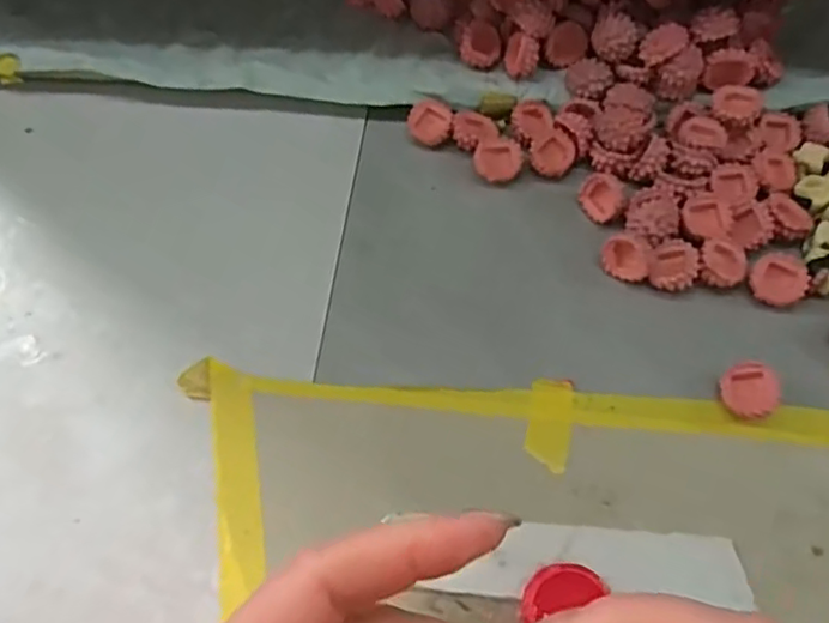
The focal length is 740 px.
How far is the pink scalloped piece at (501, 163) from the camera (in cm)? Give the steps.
Edges: (472, 158), (524, 158)
Actual span ≈ 2.2 cm
Span in pixels = 524 - 472 = 52 px
Depth = focal length × actual span / span in pixels = 740 × 2.2 / 52 = 31.3 cm
